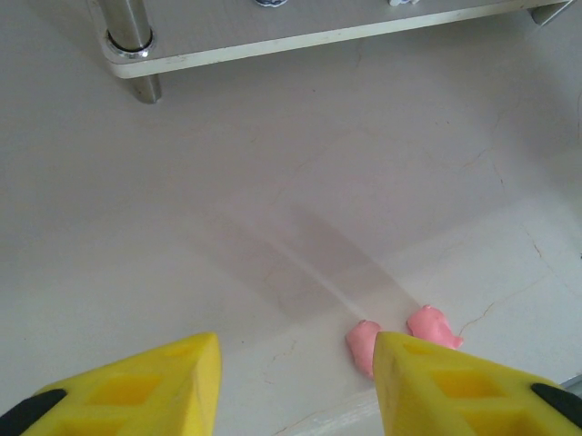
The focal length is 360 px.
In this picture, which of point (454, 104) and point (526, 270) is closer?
point (526, 270)

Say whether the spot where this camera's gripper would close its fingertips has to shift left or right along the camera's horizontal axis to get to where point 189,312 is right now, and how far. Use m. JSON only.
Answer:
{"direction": "left", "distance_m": 0.077}

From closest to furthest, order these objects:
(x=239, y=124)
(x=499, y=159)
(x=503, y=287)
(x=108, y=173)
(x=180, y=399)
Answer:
(x=180, y=399) → (x=108, y=173) → (x=239, y=124) → (x=503, y=287) → (x=499, y=159)

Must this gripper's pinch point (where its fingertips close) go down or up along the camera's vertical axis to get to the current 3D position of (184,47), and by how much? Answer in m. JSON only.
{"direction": "up", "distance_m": 0.150}

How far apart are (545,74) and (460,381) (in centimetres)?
46.7

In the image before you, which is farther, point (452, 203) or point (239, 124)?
point (452, 203)

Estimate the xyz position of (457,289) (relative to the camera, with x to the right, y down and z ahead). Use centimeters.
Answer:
(14.9, 6.5, 32.0)

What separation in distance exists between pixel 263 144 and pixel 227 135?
3.1 centimetres

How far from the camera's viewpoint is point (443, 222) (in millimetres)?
331

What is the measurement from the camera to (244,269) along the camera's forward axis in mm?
281

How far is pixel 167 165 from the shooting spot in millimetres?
286

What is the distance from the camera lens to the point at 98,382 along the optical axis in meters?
0.067

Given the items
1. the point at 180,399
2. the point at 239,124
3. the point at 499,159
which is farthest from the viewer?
the point at 499,159

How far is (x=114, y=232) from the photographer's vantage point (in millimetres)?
266

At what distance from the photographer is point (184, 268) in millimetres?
271

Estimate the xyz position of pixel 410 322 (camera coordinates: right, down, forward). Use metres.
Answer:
(0.099, 0.088, 0.296)

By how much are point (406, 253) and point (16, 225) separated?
30.6cm

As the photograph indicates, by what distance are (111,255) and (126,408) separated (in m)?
0.228

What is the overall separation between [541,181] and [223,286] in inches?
13.38

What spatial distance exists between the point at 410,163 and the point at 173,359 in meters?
0.307

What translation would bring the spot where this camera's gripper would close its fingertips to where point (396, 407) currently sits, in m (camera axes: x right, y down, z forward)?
(0.021, 0.005, -0.019)

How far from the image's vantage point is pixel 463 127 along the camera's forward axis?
1.188 ft

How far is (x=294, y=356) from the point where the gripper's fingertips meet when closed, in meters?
0.195

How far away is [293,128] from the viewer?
1.044 feet

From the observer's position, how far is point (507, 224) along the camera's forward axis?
348mm

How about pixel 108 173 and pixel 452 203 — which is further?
pixel 452 203

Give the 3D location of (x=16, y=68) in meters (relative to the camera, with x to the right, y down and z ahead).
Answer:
(-0.214, -0.116, 0.276)
